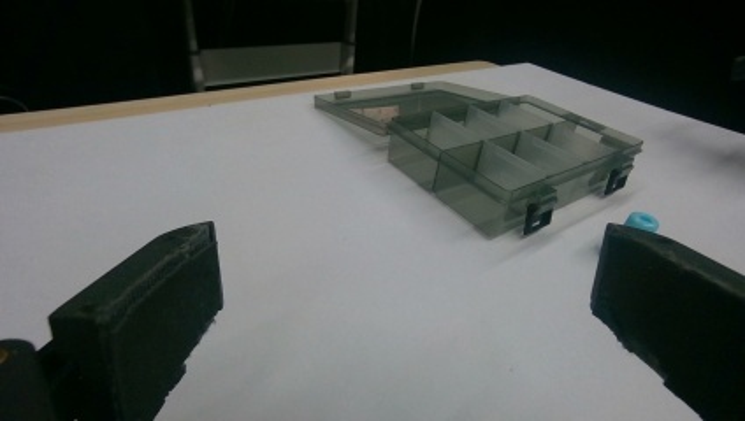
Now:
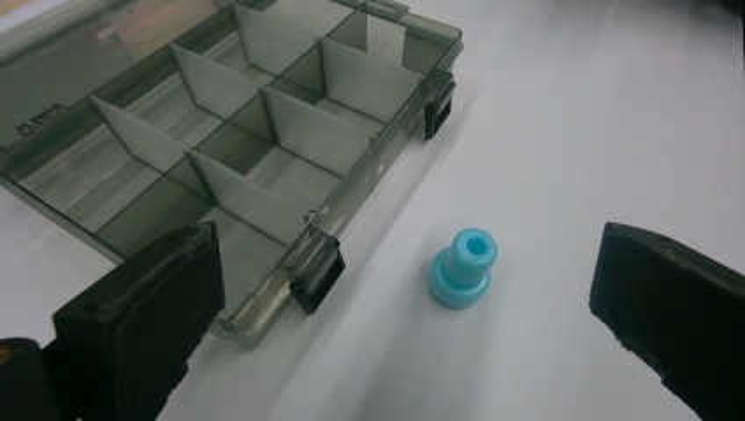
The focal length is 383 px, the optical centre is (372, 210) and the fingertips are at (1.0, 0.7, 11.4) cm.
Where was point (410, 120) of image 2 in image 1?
[601, 172]
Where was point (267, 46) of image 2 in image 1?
[517, 119]
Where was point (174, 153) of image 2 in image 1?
[474, 139]
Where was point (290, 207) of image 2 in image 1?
[539, 170]
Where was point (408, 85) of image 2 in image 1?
[604, 154]
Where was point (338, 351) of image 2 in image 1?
[537, 260]
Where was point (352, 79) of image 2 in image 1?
[567, 142]
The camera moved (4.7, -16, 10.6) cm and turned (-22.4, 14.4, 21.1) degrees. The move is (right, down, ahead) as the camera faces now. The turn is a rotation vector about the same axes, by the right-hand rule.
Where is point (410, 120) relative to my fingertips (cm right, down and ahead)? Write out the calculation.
In image 1: (601, 172)
Lens distortion: small
Without the rotation = (601, 172) rotated by (22.4, -14.4, -21.1) degrees = (454, -49)
Disparity in y = -49 - 120 = -169 px
Pixels from centre = -49 - 210 = -259 px
Depth = (focal length * move down - pixels from centre * move ahead) / disparity = (383 * (-16) - (-259) * 10.6) / (-169) = (-6128 - (-2745.4)) / (-169) = -3382.6 / (-169) = 20.0 cm
Right of the camera = (x - centre x) * depth / focal length = (410 - 372) * 20.0 / 383 = 2.0 cm
Down from the camera = (y - centre y) * depth / focal length = (120 - 210) * 20.0 / 383 = -4.7 cm
From the fingertips = (right, down, depth) - fingertips = (2.0, -4.7, 20.0) - (1.0, 0.7, 11.4) = (1.0, -5.4, 8.6) cm
If I closed now, would that point be between the fingertips? no
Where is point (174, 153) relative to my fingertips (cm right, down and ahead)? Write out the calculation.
In image 1: (474, 139)
Lens distortion: small
Without the rotation = (474, 139) rotated by (22.4, -14.4, -21.1) degrees = (318, -51)
Disparity in y = -51 - 153 = -204 px
Pixels from centre = -51 - 210 = -261 px
Depth = (focal length * move down - pixels from centre * move ahead) / disparity = (383 * (-16) - (-261) * 10.6) / (-204) = (-6128 - (-2766.6)) / (-204) = -3361.4 / (-204) = 16.5 cm
Right of the camera = (x - centre x) * depth / focal length = (174 - 372) * 16.5 / 383 = -8.5 cm
Down from the camera = (y - centre y) * depth / focal length = (153 - 210) * 16.5 / 383 = -2.5 cm
From the fingertips = (right, down, depth) - fingertips = (-8.5, -2.5, 16.5) - (1.0, 0.7, 11.4) = (-9.5, -3.2, 5.1) cm
If I closed now, would that point be between the fingertips? no
